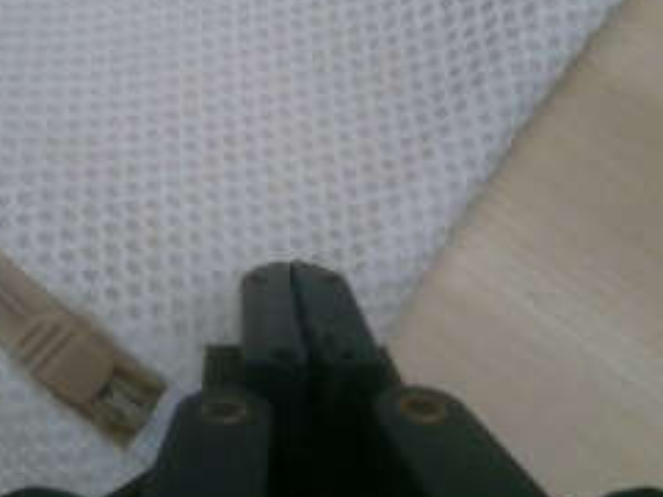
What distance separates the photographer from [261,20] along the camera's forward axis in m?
0.133

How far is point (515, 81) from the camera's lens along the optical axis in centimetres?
13.2

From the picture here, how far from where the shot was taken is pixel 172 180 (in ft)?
0.354

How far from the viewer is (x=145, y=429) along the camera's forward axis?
0.310 feet

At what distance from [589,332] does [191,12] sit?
0.106 m

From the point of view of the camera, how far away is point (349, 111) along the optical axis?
131 millimetres

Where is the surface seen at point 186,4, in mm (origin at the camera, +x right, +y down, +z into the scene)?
(-32, -54, 132)

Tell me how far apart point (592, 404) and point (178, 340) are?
0.080m

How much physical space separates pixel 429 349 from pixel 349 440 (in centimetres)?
4.8

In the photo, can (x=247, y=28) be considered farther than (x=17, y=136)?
Yes

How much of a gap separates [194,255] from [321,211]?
0.024 metres

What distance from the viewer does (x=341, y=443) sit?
0.245 ft

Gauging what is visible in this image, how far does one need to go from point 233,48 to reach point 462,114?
0.051m

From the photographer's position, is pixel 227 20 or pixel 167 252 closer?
pixel 167 252

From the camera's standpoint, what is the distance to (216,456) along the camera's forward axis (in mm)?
59

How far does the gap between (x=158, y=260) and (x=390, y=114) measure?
0.059 metres

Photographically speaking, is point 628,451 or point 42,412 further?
point 628,451

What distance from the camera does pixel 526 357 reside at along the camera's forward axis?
0.408 feet

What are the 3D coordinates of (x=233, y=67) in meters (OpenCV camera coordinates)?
(-0.022, -0.039, 0.130)

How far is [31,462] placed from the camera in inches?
3.59

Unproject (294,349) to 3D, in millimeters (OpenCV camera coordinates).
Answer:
(-5, 13, 77)
